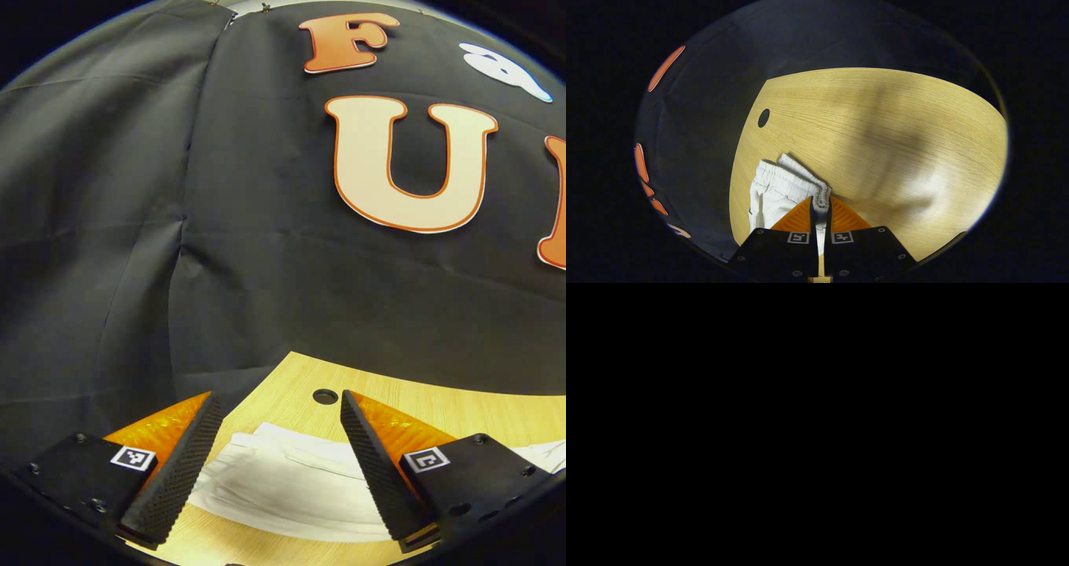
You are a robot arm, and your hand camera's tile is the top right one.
How distant is the white trousers located at <770, 196> from the spot at pixel <776, 110>? -> Approx. 21.6 cm
How distant is the spot at pixel <757, 76> from the wooden table located at <880, 129>? -> Approx. 46.0 cm
How distant is the spot at pixel <863, 108> from the spot at pixel <822, 87>? -> Approx. 9.9 cm
How distant is the spot at pixel <828, 133> from the spot at pixel <748, 89>? -> Approx. 38.7 cm
Determine whether the white trousers located at <770, 196> or the wooden table located at <880, 129> is closer to the camera. -> The wooden table
For this image, determine the depth of the spot at pixel <757, 76>. -> Approx. 35.9 cm
Is the spot at pixel <776, 110> out past 60 cm from the camera? Write 1 for yes and 0 for no. -> 0
